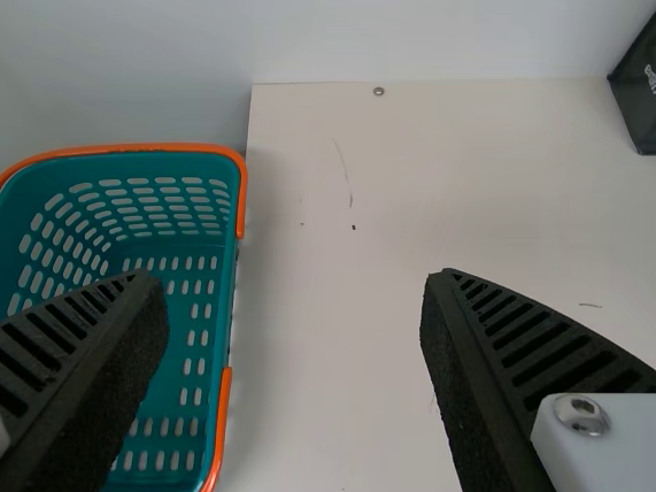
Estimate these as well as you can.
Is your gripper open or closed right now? Your gripper is open, with a wide gap between its two fingers.
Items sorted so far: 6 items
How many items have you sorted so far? 6 items
From the camera, how far is the point at [340, 386] (cm)? In this image, the depth of the point at [340, 386] is roughly 42.6 cm.
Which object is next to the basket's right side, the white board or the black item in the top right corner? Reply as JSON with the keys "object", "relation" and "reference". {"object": "white board", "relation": "next to", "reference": "basket"}
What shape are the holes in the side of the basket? The holes are elongated slots with rounded ends.
what is distance of the point at [448, 145] to the camera
(in cm) Looking through the camera, the point at [448, 145] is about 55.2 cm away.
What depth does the camera see the point at [633, 39] at (cm)? Along the camera's viewing axis, the point at [633, 39] is 54.9 cm out.
